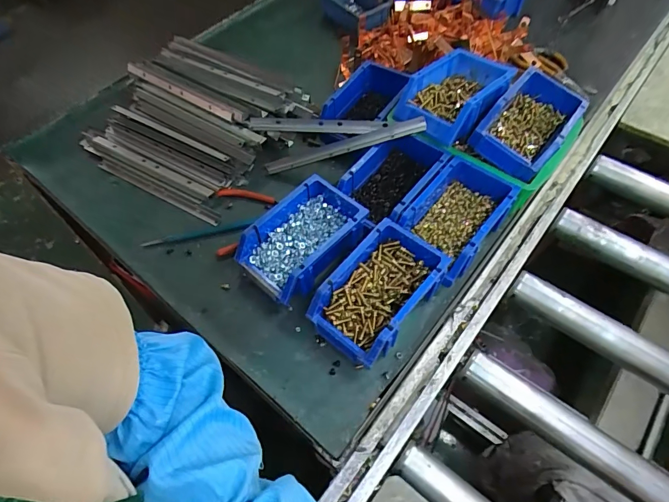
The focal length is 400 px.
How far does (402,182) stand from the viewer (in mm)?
608

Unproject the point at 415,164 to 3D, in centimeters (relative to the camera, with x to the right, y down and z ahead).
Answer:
(12.0, -12.9, 59.8)

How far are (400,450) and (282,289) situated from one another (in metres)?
0.234

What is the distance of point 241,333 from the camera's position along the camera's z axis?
51.4 centimetres

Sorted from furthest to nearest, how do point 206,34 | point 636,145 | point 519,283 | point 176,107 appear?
point 636,145
point 206,34
point 176,107
point 519,283

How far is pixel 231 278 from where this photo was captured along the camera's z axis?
550 mm

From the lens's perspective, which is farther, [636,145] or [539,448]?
[636,145]

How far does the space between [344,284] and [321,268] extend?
0.064 metres

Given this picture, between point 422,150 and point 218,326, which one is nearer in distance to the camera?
point 218,326

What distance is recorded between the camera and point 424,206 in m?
0.563

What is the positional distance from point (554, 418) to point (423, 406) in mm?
159

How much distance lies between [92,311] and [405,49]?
2.339 ft

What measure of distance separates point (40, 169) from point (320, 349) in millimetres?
573

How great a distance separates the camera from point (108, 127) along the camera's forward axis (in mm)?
691

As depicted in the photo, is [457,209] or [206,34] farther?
[206,34]

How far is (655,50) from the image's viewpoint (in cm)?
82.2

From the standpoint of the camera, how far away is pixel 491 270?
22.68 inches

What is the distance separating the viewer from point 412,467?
456 mm

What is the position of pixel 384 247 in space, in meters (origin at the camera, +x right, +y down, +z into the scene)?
(0.065, -0.004, 0.517)

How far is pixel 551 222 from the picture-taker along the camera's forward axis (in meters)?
0.632

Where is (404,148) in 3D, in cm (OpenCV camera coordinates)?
(10.3, -15.0, 59.1)

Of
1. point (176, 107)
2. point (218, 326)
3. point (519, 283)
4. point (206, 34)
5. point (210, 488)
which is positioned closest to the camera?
point (210, 488)

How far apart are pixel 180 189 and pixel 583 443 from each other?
648 mm
